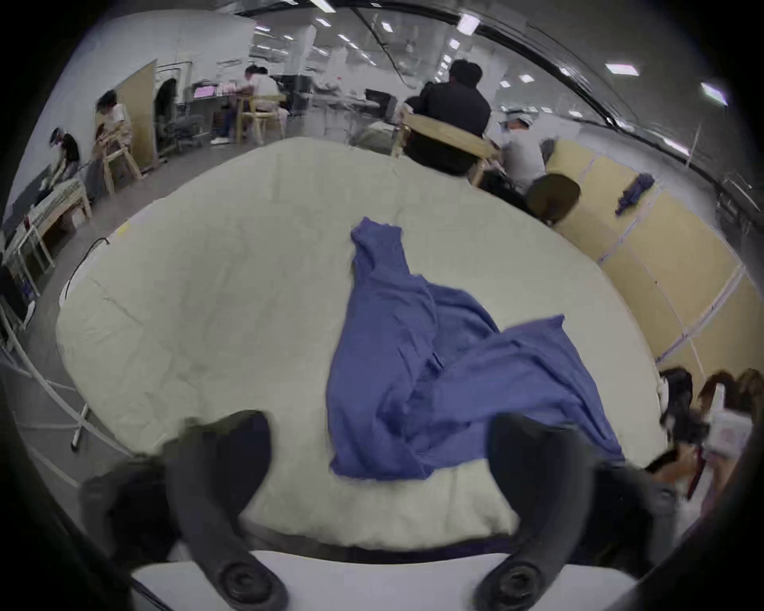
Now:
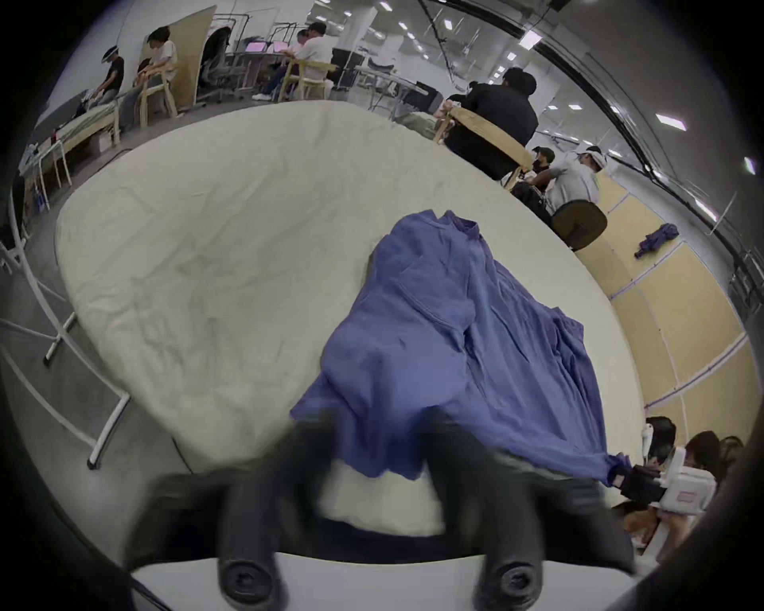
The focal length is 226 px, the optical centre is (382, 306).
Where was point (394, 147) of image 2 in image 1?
[351, 180]
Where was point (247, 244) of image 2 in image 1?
[234, 336]
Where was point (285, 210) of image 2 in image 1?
[258, 292]
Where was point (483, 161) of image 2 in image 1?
[444, 162]
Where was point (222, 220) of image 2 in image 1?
[207, 315]
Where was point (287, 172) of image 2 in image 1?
[253, 247]
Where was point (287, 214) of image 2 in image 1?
[261, 296]
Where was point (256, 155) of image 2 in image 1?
[221, 232]
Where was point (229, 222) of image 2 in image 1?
[214, 316]
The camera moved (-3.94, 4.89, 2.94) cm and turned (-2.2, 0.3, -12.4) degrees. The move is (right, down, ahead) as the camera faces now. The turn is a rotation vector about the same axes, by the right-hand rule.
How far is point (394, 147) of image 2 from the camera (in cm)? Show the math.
In image 1: (351, 180)
Lens distortion: too large to triangulate
Depth ≈ 50.2 cm
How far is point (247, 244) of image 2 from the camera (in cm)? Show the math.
In image 1: (234, 336)
Lens distortion: too large to triangulate
Depth ≈ 19.0 cm
